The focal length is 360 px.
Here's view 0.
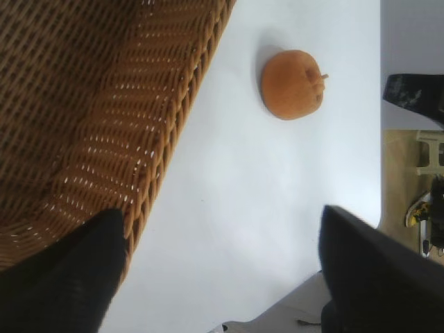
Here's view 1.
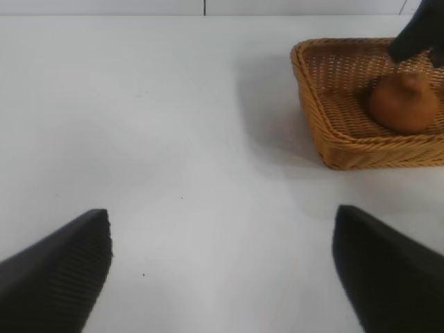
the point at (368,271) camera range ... 10.1 cm
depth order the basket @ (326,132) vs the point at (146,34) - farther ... the point at (146,34)
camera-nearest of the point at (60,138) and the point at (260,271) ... the point at (260,271)
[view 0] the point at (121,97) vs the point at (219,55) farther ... the point at (219,55)
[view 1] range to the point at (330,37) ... 66.0 cm
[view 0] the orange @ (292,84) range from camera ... 40.1 cm
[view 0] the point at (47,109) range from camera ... 24.9 cm
